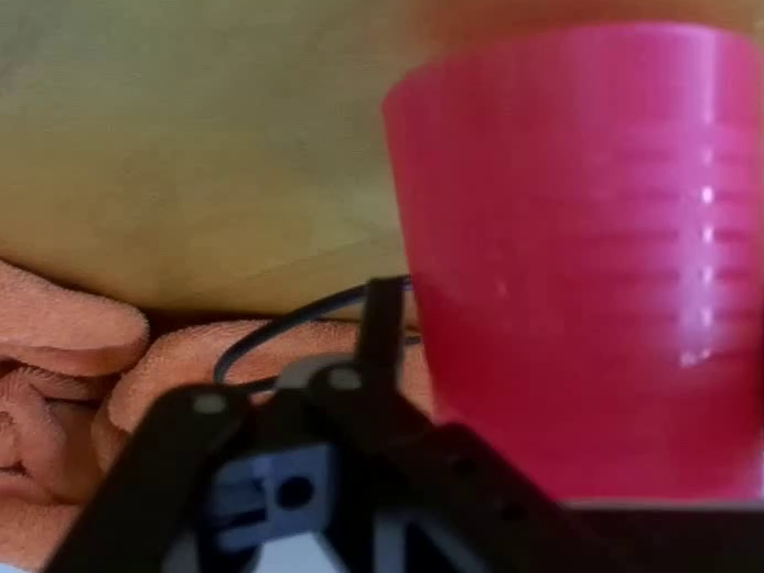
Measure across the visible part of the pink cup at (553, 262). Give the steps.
Actual size ≈ 6.4 cm
Edges: (409, 264), (763, 260)
Size in the image = sqrt((763 - 409)^2 + (264 - 260)^2) = 354 px
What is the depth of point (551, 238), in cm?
13.2
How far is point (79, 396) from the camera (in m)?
0.466
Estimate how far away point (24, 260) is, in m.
0.364
